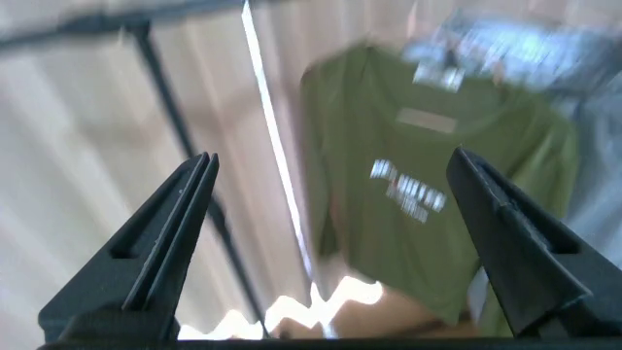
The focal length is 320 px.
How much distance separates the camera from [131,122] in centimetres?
60.6

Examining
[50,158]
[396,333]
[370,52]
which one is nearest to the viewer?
[370,52]

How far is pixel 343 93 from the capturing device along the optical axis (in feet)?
1.564

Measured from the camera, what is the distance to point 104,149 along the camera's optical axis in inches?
24.40

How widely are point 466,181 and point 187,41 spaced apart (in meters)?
0.565

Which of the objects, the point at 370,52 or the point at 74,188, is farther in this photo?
the point at 74,188

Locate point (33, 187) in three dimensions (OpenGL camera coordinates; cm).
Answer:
(-55.9, -2.6, -63.9)

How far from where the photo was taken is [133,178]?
669 millimetres

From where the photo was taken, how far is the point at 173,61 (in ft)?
1.886

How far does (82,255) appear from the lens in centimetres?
76.9

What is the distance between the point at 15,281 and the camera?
758 millimetres

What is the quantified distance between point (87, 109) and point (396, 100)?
54.0cm

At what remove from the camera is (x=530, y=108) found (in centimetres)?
36.0

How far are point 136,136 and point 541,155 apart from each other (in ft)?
2.188

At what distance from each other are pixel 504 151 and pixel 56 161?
77.5 centimetres

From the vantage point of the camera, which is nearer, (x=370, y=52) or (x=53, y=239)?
(x=370, y=52)

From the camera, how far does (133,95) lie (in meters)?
0.581

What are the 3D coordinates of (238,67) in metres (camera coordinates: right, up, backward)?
(-0.130, 0.204, -0.601)

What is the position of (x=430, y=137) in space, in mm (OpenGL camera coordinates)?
(168, 51, -432)

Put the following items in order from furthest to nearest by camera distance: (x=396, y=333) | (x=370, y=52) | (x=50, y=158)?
1. (x=396, y=333)
2. (x=50, y=158)
3. (x=370, y=52)

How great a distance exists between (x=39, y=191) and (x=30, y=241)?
15.2 cm

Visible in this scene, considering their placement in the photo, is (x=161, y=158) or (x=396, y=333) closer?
(x=161, y=158)

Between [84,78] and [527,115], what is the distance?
0.674 meters
